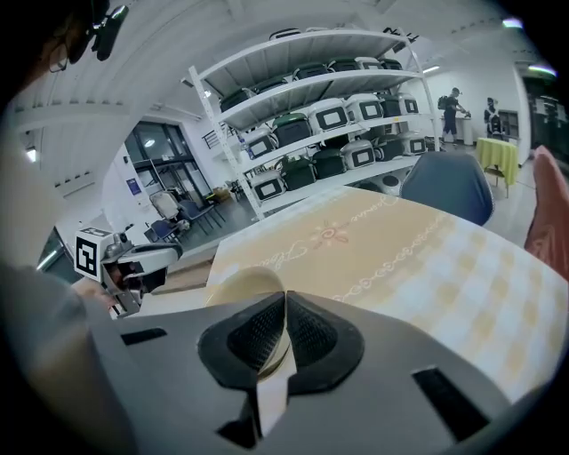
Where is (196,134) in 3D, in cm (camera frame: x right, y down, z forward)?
(-426.6, -433.1, 488.4)

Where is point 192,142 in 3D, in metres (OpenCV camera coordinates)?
(-4.254, -3.793, 4.752)

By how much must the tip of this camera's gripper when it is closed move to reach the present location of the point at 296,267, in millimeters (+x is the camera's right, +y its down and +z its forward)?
(28, 32, 167)

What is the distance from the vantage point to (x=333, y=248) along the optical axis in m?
0.275

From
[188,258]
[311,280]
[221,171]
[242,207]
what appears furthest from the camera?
[221,171]

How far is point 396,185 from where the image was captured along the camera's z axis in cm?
115.9

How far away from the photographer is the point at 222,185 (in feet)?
19.518

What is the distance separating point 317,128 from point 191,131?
22.868 feet

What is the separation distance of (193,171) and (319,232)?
22.269 feet

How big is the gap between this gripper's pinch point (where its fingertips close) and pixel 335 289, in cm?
13.4

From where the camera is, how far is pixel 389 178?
1229 mm

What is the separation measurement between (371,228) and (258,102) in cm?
107.5

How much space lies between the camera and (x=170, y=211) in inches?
124.46

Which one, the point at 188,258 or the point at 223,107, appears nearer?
the point at 223,107

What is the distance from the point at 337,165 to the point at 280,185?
21.54 inches

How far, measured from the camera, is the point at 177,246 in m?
0.200

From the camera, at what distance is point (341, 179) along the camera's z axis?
3.566 ft

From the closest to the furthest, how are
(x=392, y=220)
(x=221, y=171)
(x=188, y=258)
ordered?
(x=392, y=220) < (x=188, y=258) < (x=221, y=171)

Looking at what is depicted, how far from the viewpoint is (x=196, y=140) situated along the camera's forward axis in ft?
16.281

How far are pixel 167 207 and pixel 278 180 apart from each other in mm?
3887

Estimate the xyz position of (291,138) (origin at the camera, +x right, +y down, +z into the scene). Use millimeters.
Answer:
(35, -681, 927)

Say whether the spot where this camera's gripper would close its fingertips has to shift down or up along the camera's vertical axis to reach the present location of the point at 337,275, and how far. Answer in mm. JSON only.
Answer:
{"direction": "down", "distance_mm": 32}

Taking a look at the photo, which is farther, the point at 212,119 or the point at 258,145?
the point at 258,145

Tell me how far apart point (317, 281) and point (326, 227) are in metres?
0.167

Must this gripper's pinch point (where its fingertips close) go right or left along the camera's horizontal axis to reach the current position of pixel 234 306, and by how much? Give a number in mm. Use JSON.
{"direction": "left", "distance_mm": 26}

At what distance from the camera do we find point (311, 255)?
0.935 ft

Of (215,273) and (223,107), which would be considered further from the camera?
(223,107)
